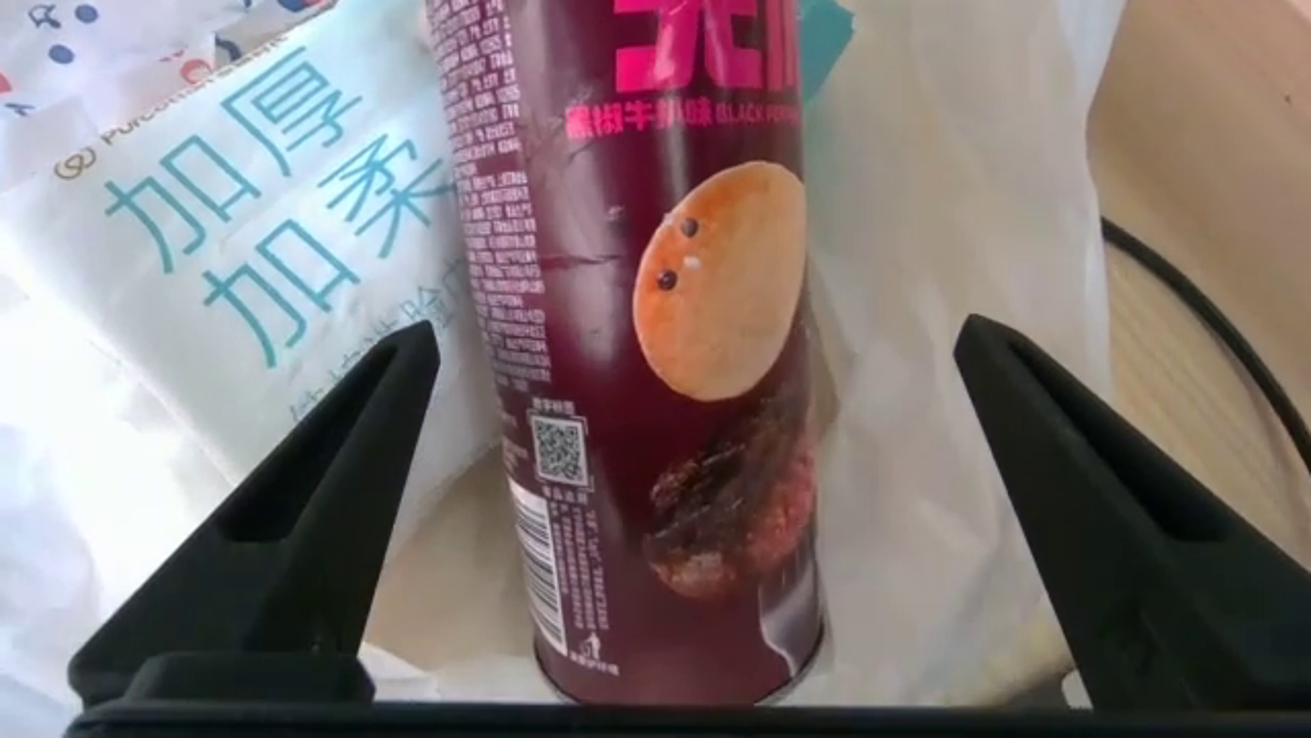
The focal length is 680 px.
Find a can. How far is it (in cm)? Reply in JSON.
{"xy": [656, 351], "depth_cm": 10.5}
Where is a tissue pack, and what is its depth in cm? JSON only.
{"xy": [226, 226], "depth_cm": 13.5}
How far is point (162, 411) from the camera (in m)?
0.135
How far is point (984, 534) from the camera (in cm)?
21.1
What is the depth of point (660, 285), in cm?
10.3
